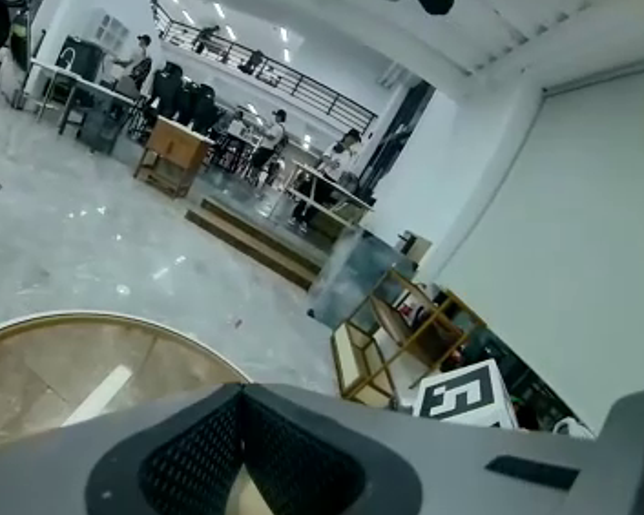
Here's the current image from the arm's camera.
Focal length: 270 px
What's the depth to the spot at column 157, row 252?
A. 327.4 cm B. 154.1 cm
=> B
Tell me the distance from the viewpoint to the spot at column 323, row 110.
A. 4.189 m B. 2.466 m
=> A
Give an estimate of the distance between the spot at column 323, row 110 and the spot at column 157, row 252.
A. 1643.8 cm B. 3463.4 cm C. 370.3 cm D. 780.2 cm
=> C
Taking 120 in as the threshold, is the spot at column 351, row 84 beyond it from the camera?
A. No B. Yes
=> B
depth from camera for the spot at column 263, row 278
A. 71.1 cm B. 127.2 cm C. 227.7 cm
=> C
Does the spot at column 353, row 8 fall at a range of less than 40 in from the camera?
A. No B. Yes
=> A
